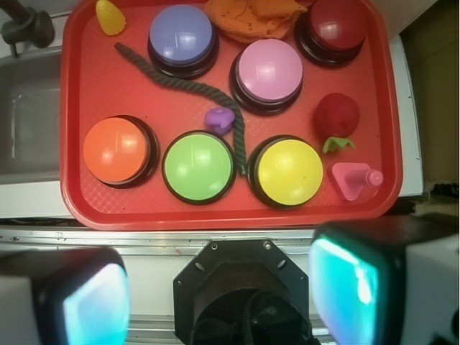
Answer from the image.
1. How much is the distance from the red button seen at [338, 25] to the yellow button seen at [290, 171]?
[A] 97 millimeters [B] 176 millimeters
[B] 176 millimeters
2. For a 36 millimeters opening, is the small fuzzy dark-red strawberry seen at [337, 114] narrow enough?
[A] Yes [B] No
[B] No
3. The red tray seen at [86, 93] to the small fuzzy dark-red strawberry seen at [337, 114], how far?
[A] 298 millimeters [B] 144 millimeters
[A] 298 millimeters
4. depth from camera for the red tray seen at [86, 93]
[A] 291 millimeters [B] 1758 millimeters [C] 965 millimeters [D] 530 millimeters
[A] 291 millimeters
5. the yellow button seen at [290, 171] how wide
[A] 47 millimeters [B] 71 millimeters
[B] 71 millimeters
6. What's the distance from my viewpoint to the red button seen at [338, 25]?
[A] 554 millimeters [B] 253 millimeters
[B] 253 millimeters
